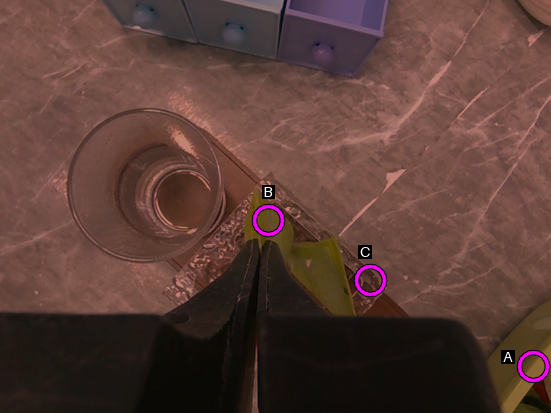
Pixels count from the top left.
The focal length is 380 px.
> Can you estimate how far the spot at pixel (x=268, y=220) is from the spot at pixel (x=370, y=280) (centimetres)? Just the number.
9.6
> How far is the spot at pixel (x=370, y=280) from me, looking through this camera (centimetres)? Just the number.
22.3
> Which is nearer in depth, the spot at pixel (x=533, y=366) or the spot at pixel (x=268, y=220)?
spot at pixel (x=268, y=220)
